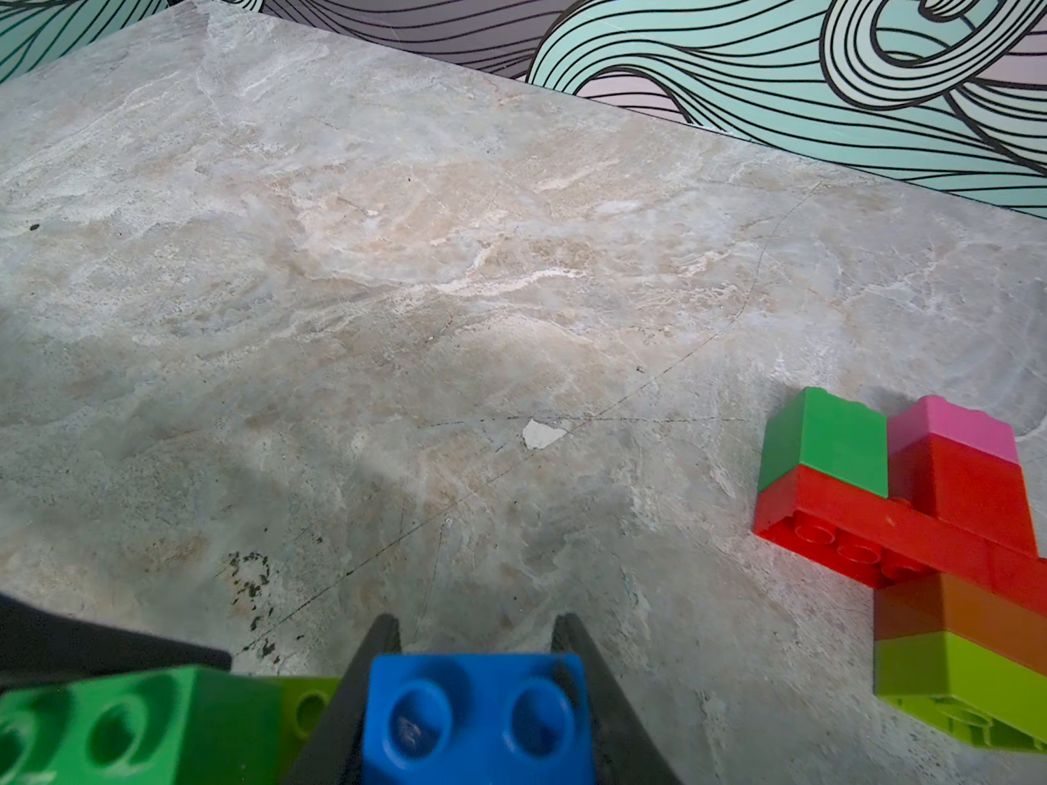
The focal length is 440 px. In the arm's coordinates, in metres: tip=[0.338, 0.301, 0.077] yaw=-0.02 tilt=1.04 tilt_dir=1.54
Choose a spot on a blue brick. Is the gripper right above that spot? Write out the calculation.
Blue brick: at (478, 721)
Going straight down, the gripper lands at: (462, 662)
Offset right in the picture ≈ 0.000 m
Offset up in the picture ≈ -0.012 m
Picture right, in the arm's axes = (cos(yaw), sin(yaw)) = (cos(-0.02), sin(-0.02)) = (1.000, -0.020)
Picture up, in the arm's axes = (-sin(yaw), cos(yaw)) = (0.020, 1.000)
Move = offset right * picture right + offset up * picture up = 0.000 * (1.000, -0.020) + (-0.012) * (0.020, 1.000) = (0.000, -0.012) m
New position = tip + move = (0.338, 0.301) + (0.000, -0.012) = (0.338, 0.289) m
Length of the move = sqrt(0.000^2 + (-0.012)^2) = 0.012 m
Lined up (within 0.02 m)? 0.012 < 0.02, so yes
